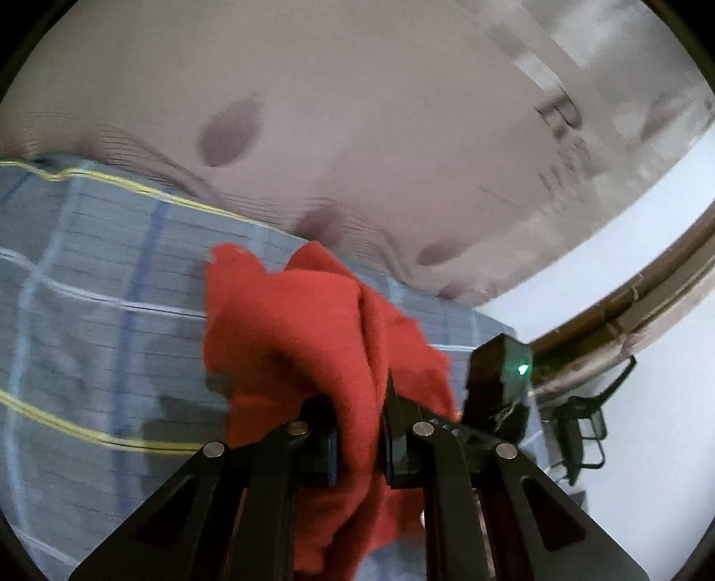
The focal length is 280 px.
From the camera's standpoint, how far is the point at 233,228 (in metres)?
0.252

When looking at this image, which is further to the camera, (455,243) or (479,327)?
(479,327)

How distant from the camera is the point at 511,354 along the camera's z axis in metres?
0.191

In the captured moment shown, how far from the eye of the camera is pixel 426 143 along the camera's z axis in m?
0.218

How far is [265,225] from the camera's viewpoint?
0.278 metres

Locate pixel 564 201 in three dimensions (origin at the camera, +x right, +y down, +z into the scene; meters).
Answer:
(0.290, -0.141, 0.286)

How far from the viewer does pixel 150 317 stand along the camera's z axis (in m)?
0.176

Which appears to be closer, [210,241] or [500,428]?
[500,428]

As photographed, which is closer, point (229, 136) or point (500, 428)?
point (500, 428)

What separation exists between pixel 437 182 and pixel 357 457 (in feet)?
0.852

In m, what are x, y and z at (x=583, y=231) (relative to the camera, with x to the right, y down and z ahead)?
(0.396, -0.123, 0.351)

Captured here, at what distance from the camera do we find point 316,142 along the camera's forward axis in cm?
21.9

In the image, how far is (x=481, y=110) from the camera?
18.0 centimetres

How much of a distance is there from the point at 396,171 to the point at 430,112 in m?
0.071

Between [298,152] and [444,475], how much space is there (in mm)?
262

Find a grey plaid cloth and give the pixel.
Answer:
(89, 285)

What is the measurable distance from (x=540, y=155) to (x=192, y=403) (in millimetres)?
378

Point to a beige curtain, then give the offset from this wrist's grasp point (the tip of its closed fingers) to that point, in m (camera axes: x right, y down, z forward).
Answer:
(357, 112), offset (0.000, -0.197, 0.064)

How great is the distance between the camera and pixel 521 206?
10.69 inches
